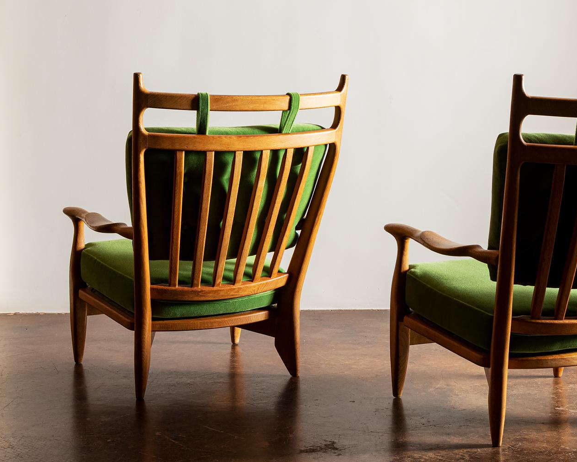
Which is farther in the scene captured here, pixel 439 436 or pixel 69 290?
pixel 69 290

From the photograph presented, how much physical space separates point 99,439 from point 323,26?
7.23ft

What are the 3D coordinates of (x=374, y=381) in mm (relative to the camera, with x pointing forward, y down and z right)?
(3065, 540, 309)

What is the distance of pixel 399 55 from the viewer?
13.0 feet

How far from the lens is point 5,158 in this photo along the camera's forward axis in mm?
3860

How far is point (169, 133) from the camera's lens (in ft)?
8.39

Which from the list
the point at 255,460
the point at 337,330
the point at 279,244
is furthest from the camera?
the point at 337,330

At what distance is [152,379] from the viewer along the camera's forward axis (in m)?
3.07

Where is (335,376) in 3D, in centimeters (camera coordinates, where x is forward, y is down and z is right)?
(312, 53, 17)

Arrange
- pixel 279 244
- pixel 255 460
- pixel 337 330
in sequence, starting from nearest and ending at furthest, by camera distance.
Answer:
pixel 255 460 < pixel 279 244 < pixel 337 330

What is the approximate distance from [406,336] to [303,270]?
422 millimetres

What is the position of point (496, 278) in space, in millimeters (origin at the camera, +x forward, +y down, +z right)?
(2339, 131, 578)

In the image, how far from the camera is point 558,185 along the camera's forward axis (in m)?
2.17

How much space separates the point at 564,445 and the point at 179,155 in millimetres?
1409

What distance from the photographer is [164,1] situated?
150 inches

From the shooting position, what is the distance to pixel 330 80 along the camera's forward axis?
156 inches

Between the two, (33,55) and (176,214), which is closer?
(176,214)

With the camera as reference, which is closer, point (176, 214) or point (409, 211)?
point (176, 214)

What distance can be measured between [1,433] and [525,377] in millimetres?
1789

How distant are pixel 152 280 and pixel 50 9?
1.64m

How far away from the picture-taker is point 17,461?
2.37 metres

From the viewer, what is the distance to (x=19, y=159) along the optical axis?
3864 mm

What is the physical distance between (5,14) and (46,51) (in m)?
0.23
